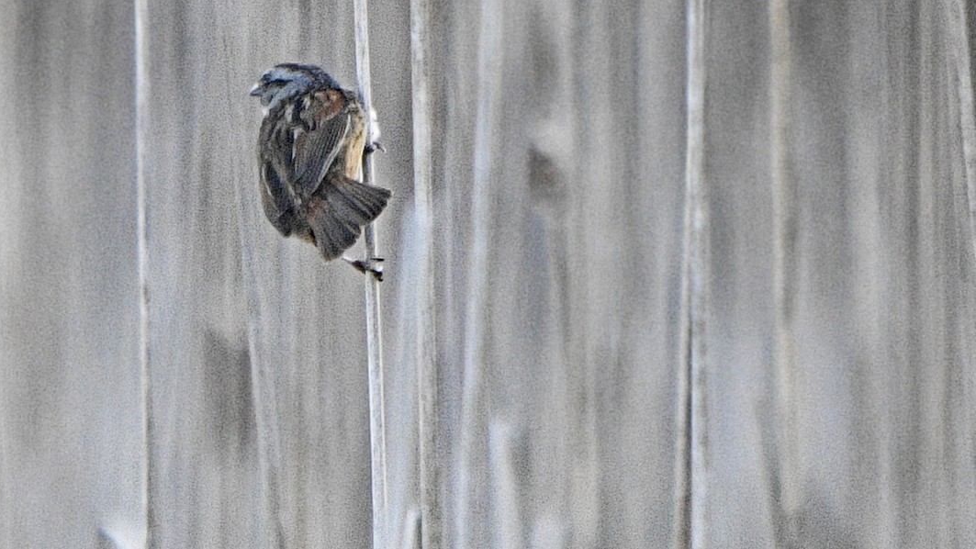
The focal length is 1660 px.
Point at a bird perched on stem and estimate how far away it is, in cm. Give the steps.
Pixel: (316, 160)
Edge pixels: (292, 63), (353, 266)
Size in pixels = √((353 - 292)² + (266 - 63)²) = 212 px
Actual size ≈ 10.4 cm
Distance from the camera = focal length × actual size / size in pixels = 1660 × 10.4 / 212 = 81.4 cm
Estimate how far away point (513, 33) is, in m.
0.910
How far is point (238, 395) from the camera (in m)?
0.921
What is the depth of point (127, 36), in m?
0.929
